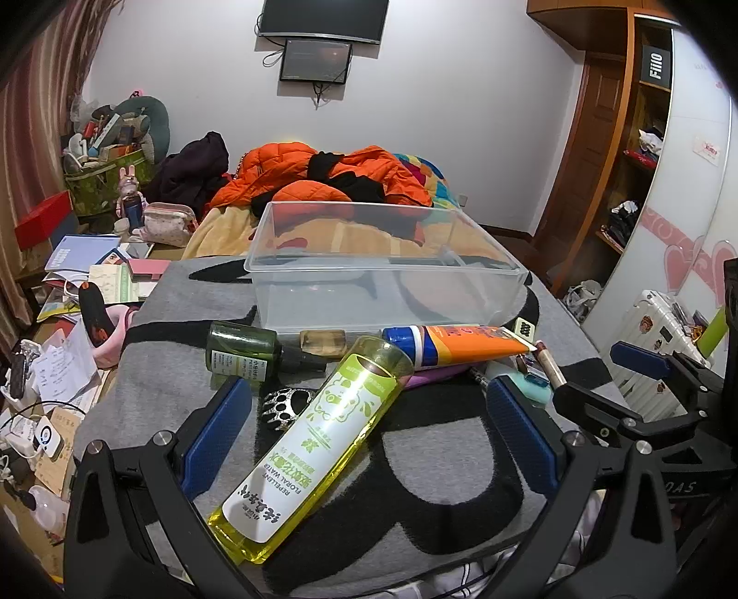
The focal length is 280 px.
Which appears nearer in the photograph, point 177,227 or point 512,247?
point 177,227

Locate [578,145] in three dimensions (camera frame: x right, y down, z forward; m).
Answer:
(1.713, -1.243, 1.593)

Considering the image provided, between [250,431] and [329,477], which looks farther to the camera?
[250,431]

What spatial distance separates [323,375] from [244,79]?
6.085 ft

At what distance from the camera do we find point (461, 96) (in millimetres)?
1525

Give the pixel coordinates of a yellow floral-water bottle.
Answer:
(313, 442)

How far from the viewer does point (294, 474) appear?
12.7 centimetres

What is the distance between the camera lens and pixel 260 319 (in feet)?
0.773

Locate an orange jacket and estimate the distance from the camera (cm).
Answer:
(323, 175), 74.4 cm

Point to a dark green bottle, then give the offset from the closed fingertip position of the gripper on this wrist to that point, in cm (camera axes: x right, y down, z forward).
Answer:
(245, 349), offset (-8.7, 0.2, 5.3)

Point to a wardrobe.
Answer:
(646, 138)

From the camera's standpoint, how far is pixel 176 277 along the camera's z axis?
284 mm

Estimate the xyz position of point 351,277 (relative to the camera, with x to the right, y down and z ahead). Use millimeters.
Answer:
(-14, -16, 225)

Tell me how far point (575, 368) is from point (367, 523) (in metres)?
0.283

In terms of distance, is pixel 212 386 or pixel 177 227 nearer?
pixel 212 386

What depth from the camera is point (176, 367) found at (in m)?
0.191

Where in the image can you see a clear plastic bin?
(392, 272)

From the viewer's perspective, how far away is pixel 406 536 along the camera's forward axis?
0.407ft

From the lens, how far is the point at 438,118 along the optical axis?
1.627m

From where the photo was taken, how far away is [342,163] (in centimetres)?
83.3

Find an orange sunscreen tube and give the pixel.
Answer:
(461, 349)

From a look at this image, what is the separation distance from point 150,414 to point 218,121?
1864 mm

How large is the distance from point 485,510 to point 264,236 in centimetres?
29.6
